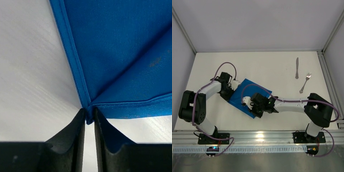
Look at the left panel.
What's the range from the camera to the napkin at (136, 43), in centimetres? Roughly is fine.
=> 12cm
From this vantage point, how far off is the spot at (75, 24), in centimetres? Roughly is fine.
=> 11cm
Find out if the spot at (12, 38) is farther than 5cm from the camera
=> yes
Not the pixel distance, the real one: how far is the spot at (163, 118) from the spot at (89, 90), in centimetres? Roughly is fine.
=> 8cm
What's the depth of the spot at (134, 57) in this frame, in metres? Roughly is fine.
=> 0.13m
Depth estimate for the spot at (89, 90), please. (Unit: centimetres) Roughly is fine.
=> 14cm
